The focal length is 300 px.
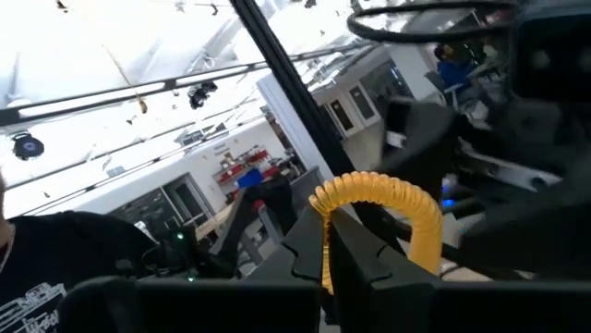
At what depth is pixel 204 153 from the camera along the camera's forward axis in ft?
16.052

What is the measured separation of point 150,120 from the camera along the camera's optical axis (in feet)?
15.100

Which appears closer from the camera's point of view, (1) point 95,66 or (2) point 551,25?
(2) point 551,25

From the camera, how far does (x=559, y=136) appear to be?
14.3cm

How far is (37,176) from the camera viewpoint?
390.8 cm

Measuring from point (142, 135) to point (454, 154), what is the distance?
201.23 inches

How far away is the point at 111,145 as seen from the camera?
444.2 cm

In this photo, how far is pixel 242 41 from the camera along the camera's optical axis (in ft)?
12.583

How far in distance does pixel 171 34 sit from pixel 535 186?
12.749 ft

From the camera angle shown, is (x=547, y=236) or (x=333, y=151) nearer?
(x=547, y=236)

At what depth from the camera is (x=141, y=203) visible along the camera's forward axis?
14.649 ft

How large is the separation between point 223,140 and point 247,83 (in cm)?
100.3

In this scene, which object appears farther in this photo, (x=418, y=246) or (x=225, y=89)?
(x=225, y=89)

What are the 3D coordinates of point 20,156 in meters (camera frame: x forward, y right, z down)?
(3.206, -2.971, -0.125)

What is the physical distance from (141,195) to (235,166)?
4.865 ft

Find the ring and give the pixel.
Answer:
(324, 222)

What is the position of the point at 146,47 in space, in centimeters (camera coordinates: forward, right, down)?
(327.3, -164.6, -132.6)

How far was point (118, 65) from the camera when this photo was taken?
10.398 ft
